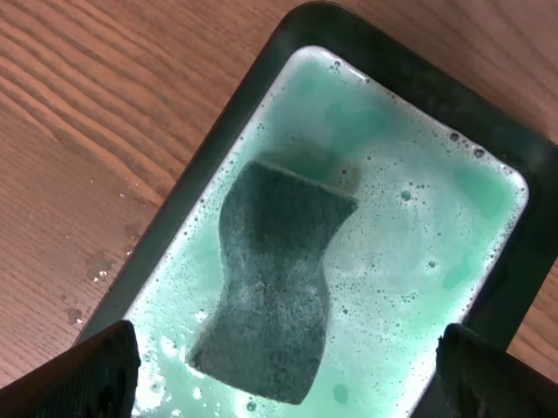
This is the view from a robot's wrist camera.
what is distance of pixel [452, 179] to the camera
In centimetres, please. Somewhere near 23.0 centimetres.
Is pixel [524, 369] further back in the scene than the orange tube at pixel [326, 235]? The camera can't see the orange tube from here.
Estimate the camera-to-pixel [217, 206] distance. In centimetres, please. 22.4 centimetres from the camera.
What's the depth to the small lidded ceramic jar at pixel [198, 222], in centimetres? I can't see the small lidded ceramic jar here.
